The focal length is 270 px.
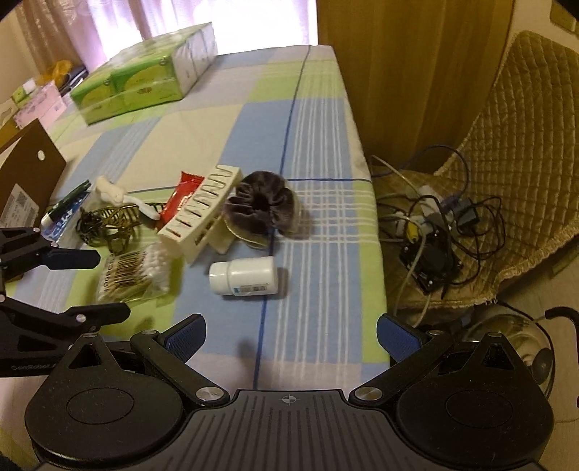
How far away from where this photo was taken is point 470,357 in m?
0.065

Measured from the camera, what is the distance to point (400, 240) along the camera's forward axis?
1.861 ft

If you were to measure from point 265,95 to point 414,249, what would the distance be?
0.422 meters

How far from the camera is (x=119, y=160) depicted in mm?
336

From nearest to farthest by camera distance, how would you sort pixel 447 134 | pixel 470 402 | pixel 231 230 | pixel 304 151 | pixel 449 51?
pixel 470 402 < pixel 231 230 < pixel 304 151 < pixel 449 51 < pixel 447 134

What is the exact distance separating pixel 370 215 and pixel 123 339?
0.832 ft

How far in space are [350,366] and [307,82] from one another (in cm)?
42.0

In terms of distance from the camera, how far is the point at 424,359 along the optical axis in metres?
0.070

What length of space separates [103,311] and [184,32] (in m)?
0.573

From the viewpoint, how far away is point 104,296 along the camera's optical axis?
0.198m

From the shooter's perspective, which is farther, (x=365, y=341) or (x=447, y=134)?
(x=447, y=134)

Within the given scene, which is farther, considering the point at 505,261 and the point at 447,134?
the point at 447,134

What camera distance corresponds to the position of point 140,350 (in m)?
0.073

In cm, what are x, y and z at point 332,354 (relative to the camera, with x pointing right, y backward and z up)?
(3.2, -18.5, -7.5)

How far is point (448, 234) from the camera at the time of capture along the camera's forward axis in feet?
1.718

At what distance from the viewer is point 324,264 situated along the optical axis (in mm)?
223

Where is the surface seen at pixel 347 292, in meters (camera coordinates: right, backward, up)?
(0.047, -0.209, -0.033)

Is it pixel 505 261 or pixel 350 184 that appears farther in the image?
pixel 505 261

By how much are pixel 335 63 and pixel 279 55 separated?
128 millimetres

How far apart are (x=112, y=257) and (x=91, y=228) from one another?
0.058 m

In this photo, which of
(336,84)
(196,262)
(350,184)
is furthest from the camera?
(336,84)

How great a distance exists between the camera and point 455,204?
51.0cm

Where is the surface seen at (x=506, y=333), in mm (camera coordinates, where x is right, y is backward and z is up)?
(353, -317, -134)
